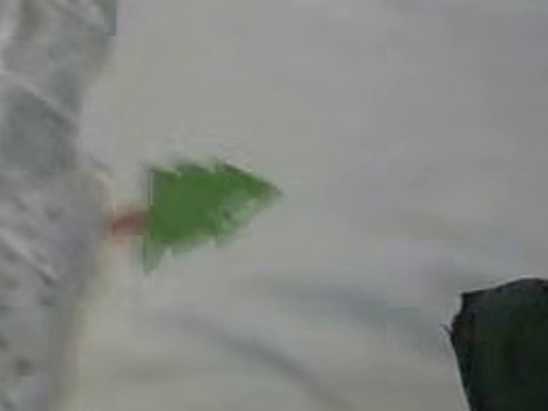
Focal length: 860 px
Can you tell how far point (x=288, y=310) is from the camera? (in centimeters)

22.5 cm

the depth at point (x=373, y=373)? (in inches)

8.3 in

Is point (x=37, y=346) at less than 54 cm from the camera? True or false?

True

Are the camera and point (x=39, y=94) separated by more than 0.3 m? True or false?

True

